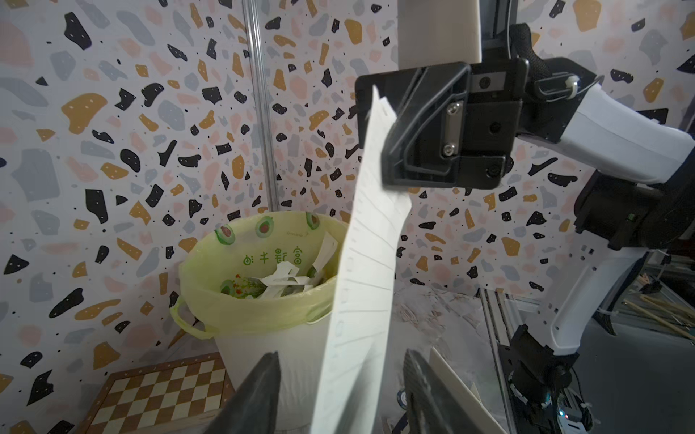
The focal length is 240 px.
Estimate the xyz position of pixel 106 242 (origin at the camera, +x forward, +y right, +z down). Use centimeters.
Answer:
(45.0, -43.9, 2.8)

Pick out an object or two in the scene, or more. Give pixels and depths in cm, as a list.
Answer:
- chessboard (158,391): 46.4 cm

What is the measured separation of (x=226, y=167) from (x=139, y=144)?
8.65 inches

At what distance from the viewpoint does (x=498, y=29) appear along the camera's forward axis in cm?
19.2

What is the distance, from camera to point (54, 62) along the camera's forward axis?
0.367m

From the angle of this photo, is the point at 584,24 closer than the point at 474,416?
No

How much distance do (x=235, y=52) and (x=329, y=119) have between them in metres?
0.301

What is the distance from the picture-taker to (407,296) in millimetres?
729

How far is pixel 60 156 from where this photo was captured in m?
0.380

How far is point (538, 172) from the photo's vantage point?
604 millimetres

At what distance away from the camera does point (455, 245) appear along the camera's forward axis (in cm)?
73.6

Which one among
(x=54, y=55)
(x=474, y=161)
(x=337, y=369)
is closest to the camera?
(x=337, y=369)

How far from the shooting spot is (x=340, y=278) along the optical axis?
84 millimetres

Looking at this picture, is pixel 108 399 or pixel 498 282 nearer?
pixel 108 399

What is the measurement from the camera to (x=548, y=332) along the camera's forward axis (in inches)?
15.67

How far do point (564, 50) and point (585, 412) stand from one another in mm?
679

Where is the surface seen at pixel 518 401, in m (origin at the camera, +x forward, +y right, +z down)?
(0.466, 0.338, 0.315)

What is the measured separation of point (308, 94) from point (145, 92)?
15.54 inches
